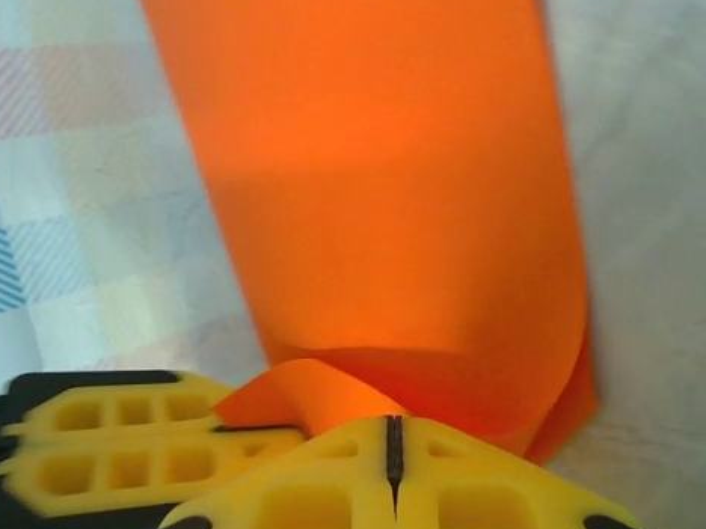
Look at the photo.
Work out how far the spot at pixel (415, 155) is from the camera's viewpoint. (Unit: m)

I'd estimate 0.093 m.

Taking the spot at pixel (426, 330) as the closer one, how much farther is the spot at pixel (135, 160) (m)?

The spot at pixel (135, 160) is farther by 0.105 m.

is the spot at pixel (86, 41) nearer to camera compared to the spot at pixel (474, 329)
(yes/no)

No

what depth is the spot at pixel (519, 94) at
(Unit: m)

Maybe 0.074 m.

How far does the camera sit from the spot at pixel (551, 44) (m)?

0.069 m.

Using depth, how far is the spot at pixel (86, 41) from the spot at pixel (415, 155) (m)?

Close to 0.177 m.

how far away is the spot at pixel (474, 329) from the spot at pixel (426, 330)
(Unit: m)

0.012 m

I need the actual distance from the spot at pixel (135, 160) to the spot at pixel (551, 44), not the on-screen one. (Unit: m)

I'd say 0.172 m.

